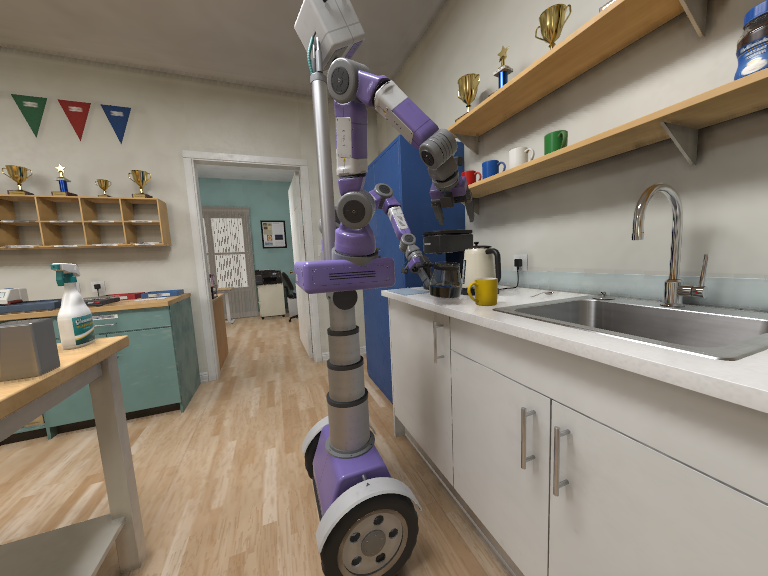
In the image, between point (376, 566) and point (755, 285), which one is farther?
point (376, 566)

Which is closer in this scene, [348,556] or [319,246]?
[348,556]

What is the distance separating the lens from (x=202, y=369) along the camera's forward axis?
8.821 ft

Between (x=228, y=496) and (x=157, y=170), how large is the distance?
8.456 ft

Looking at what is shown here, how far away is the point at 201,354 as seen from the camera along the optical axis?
8.777 feet

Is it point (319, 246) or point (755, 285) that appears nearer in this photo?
point (755, 285)

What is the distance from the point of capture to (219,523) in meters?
1.22

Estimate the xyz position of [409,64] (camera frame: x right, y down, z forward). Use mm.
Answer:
(211, -1850, 2347)

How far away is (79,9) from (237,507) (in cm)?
306.5

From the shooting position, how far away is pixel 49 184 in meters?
2.20

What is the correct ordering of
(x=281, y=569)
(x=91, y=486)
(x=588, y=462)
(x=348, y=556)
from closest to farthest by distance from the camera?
(x=588, y=462) < (x=348, y=556) < (x=281, y=569) < (x=91, y=486)

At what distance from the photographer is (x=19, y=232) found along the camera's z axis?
2.16 meters

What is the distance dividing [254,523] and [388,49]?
3.14m

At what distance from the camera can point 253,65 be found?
7.768ft

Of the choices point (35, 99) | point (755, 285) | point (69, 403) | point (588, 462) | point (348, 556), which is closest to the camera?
point (588, 462)

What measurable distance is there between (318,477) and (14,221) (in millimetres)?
2792

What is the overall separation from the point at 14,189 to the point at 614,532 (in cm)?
381.5

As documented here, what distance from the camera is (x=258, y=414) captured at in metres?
2.08

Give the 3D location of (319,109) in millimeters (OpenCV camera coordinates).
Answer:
(-221, -611, 971)

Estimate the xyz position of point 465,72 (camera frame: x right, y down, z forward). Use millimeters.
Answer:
(497, -1315, 1730)

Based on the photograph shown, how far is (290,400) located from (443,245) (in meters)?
1.73

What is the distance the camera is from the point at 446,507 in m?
1.24

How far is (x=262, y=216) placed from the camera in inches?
226.49
